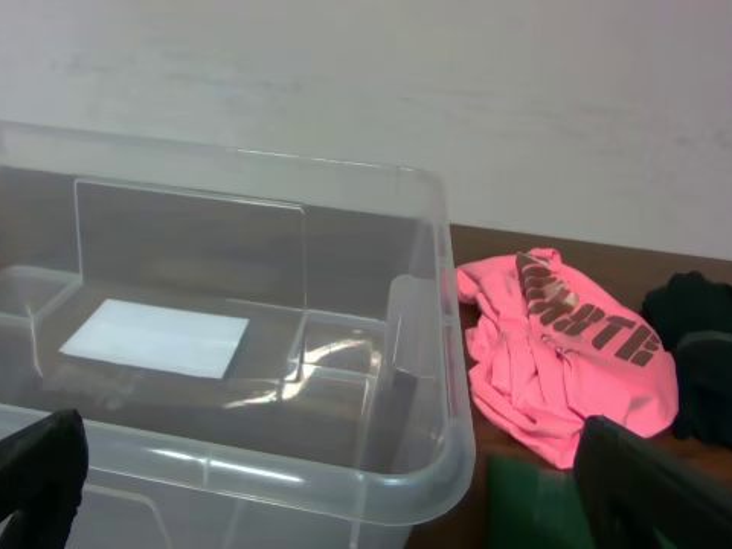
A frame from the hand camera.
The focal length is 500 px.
Prompt: How far is the spot at (x=322, y=186) from the spot at (x=11, y=180) (cm)?
Response: 24.8 centimetres.

Prompt: distance camera the spot at (x=275, y=336)
[cm]
Response: 38.8 centimetres.

Prompt: Using depth, how far is the spot at (x=720, y=360) from the spot at (x=192, y=162) (cm)?
Response: 40.5 centimetres.

Prompt: From this vantage point, how far off is the spot at (x=706, y=166) (cm)?
Response: 55.9 centimetres.

Prompt: What's the depth to the spot at (x=192, y=162) (cm)?
Response: 34.8 centimetres.

Prompt: Where along the depth axis is the spot at (x=720, y=360), counting from the camera (cm)?
Response: 37.1 centimetres.

Prompt: Can you tell how far the spot at (x=78, y=490) is from the camera (cm)?
Response: 9.0 centimetres.

Prompt: distance the spot at (x=78, y=490) and the spot at (x=706, y=166)
[cm]
Response: 65.1 centimetres.

